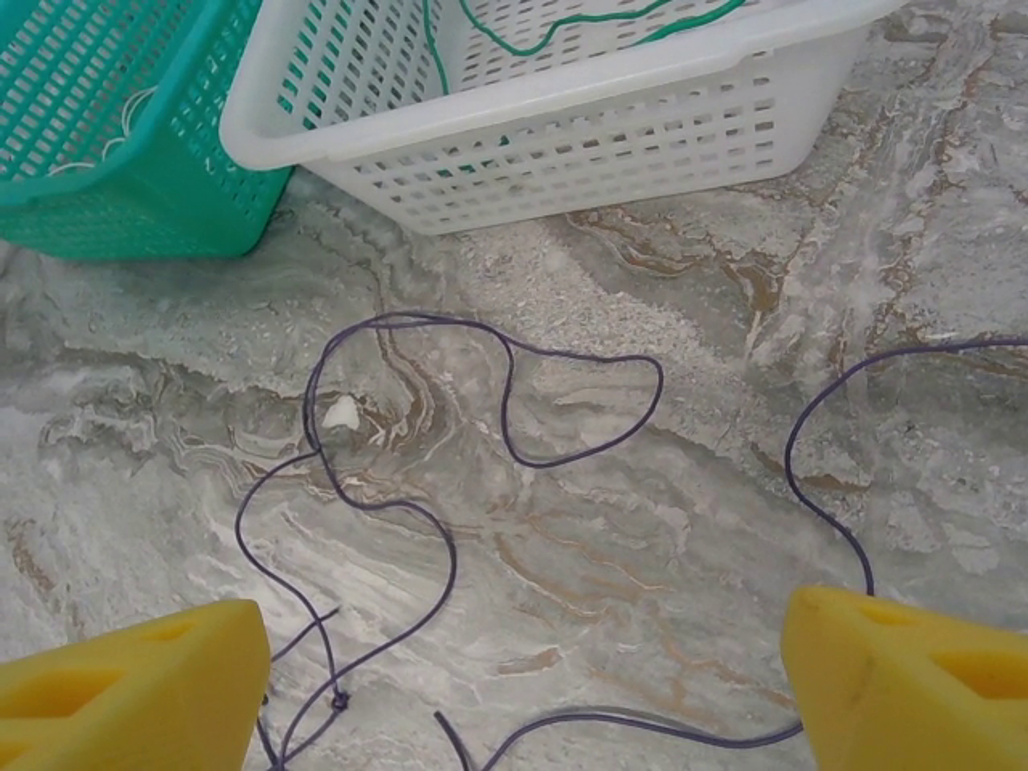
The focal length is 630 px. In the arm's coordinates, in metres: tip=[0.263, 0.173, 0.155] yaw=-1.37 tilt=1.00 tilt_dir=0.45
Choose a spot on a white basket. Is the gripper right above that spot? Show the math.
White basket: pixel (595, 121)
Where the gripper would land: (677, 684)
Error right in the image ≈ 0.009 m, after correcting for the viewing angle (in raw pixels, the point is left of the landing spot)
Error up in the image ≈ 0.177 m
Image right, in the arm's axes = (cos(yaw), sin(yaw)) = (cos(-1.37), sin(-1.37)) = (0.199, -0.980)
Image up, in the arm's axes = (-sin(yaw), cos(yaw)) = (0.980, 0.199)
Move = error right × image right + error up × image up = 0.009 × (0.199, -0.980) + 0.177 × (0.980, 0.199) = (0.175, 0.026) m
New position = tip + move = (0.263, 0.173) + (0.175, 0.026) = (0.438, 0.199) m
Distance to move = √(0.175² + 0.026²) = 0.177 m
Lined up (within 0.02 m)? 0.177 ≥ 0.02, so no
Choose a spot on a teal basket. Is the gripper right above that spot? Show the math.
Teal basket: pixel (116, 167)
Where the gripper would land: (677, 684)
Error right in the image ≈ -0.197 m
Error up in the image ≈ 0.207 m
Image right, in the arm's axes = (cos(yaw), sin(yaw)) = (cos(-1.37), sin(-1.37)) = (0.199, -0.980)
Image up, in the arm's axes = (-sin(yaw), cos(yaw)) = (0.980, 0.199)
Move = error right × image right + error up × image up = -0.197 × (0.199, -0.980) + 0.207 × (0.980, 0.199) = (0.164, 0.234) m
New position = tip + move = (0.263, 0.173) + (0.164, 0.234) = (0.427, 0.407) m
Distance to move = √(0.164² + 0.234²) = 0.286 m
Lined up (within 0.02 m)? 0.286 ≥ 0.02, so no
